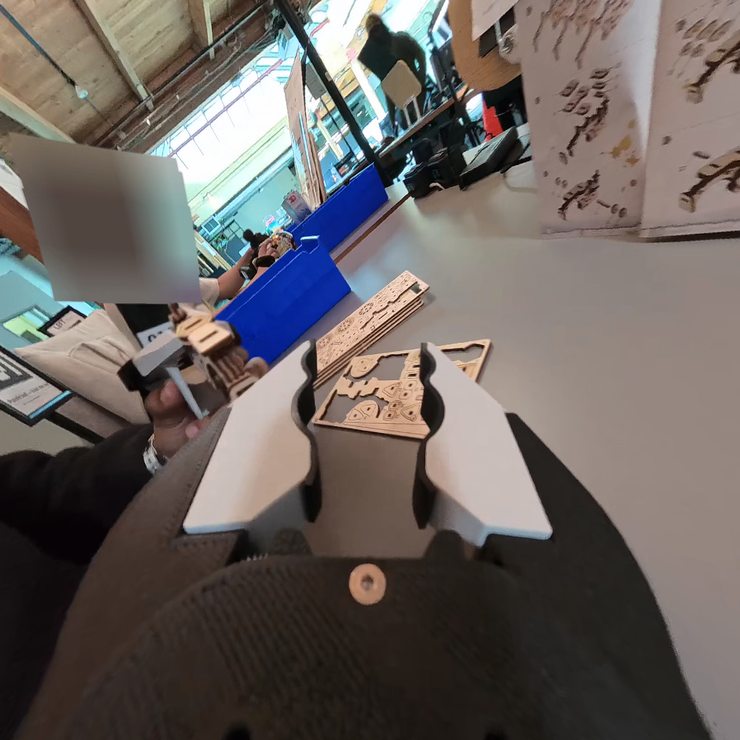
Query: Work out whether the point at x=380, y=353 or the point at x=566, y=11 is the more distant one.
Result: The point at x=380, y=353
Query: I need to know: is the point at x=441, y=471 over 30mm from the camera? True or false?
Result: True
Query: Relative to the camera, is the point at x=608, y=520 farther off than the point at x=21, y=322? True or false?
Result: False
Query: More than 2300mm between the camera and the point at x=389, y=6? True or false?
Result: True
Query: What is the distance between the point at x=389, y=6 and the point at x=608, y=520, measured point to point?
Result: About 7367mm
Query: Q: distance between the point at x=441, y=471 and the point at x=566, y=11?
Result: About 298mm
